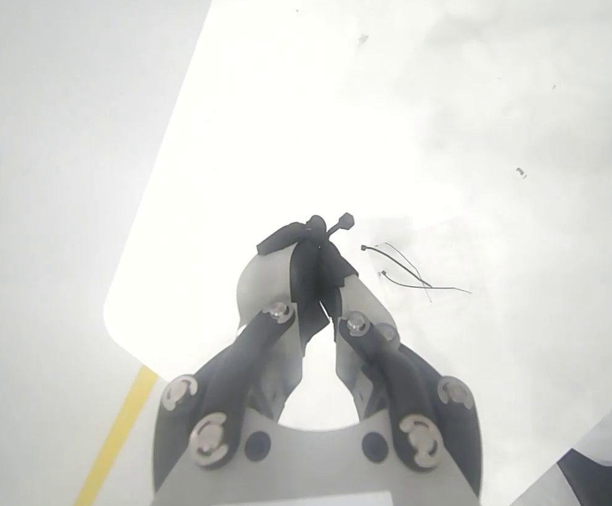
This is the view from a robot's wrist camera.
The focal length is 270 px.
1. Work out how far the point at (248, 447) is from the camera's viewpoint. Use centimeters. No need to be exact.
I'd estimate 6 cm.
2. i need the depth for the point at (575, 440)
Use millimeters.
About 276 mm from the camera.
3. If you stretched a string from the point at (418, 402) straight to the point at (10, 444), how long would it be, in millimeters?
I'd say 2570 mm.
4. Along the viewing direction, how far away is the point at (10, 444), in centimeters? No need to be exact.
Roughly 167 cm from the viewpoint.
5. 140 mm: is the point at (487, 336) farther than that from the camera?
yes
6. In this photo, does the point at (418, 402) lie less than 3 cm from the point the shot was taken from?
no
